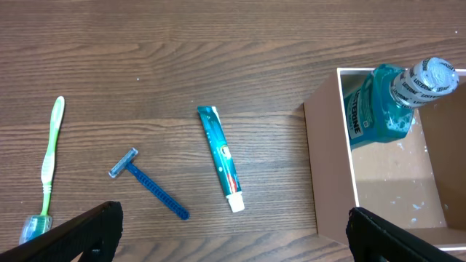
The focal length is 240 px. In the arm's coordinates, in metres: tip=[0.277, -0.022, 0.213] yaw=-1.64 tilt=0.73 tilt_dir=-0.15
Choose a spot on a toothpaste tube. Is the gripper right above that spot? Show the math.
Toothpaste tube: pixel (220, 157)
Spot straight below the gripper: (219, 203)
Gap right in the image ≈ 0.001 m
Gap up in the image ≈ 0.057 m
Image right, in the arm's axes = (cos(yaw), sin(yaw)) = (cos(-1.64), sin(-1.64)) = (-0.069, -0.998)
Image up, in the arm's axes = (-sin(yaw), cos(yaw)) = (0.998, -0.069)
Move = gap right * image right + gap up * image up = 0.001 * (-0.069, -0.998) + 0.057 * (0.998, -0.069) = (0.057, -0.005) m
New position = tip + move = (0.277, -0.022) + (0.057, -0.005) = (0.334, -0.027) m
Length of the move = sqrt(0.057^2 + (-0.005)^2) = 0.057 m
Lined up (within 0.02 m)? 0.057 >= 0.02, so no
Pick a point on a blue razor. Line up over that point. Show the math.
Blue razor: pixel (157, 191)
Spot straight below the gripper: (219, 203)
Gap right in the image ≈ -0.078 m
Gap up in the image ≈ 0.015 m
Image right, in the arm's axes = (cos(yaw), sin(yaw)) = (cos(-1.64), sin(-1.64)) = (-0.069, -0.998)
Image up, in the arm's axes = (-sin(yaw), cos(yaw)) = (0.998, -0.069)
Move = gap right * image right + gap up * image up = -0.078 * (-0.069, -0.998) + 0.015 * (0.998, -0.069) = (0.020, 0.077) m
New position = tip + move = (0.277, -0.022) + (0.020, 0.077) = (0.297, 0.055) m
Length of the move = sqrt(0.020^2 + 0.077^2) = 0.080 m
Lined up before moving (within 0.02 m)? 0.080 >= 0.02, so no
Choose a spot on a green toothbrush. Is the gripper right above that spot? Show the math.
Green toothbrush: pixel (47, 171)
Spot straight below the gripper: (219, 203)
Gap right in the image ≈ -0.219 m
Gap up in the image ≈ 0.036 m
Image right, in the arm's axes = (cos(yaw), sin(yaw)) = (cos(-1.64), sin(-1.64)) = (-0.069, -0.998)
Image up, in the arm's axes = (-sin(yaw), cos(yaw)) = (0.998, -0.069)
Move = gap right * image right + gap up * image up = -0.219 * (-0.069, -0.998) + 0.036 * (0.998, -0.069) = (0.051, 0.216) m
New position = tip + move = (0.277, -0.022) + (0.051, 0.216) = (0.328, 0.194) m
Length of the move = sqrt(0.051^2 + 0.216^2) = 0.222 m
Lined up (within 0.02 m)? 0.222 >= 0.02, so no
